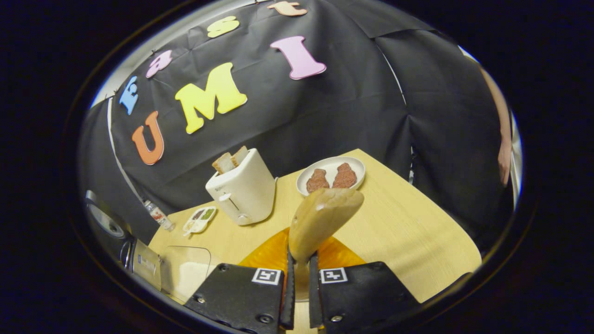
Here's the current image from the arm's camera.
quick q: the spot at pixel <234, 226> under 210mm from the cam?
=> Nope.
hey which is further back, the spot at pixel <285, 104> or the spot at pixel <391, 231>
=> spot at pixel <285, 104>
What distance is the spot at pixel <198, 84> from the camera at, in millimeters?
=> 478
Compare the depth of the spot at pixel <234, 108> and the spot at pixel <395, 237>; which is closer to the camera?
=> spot at pixel <395, 237>
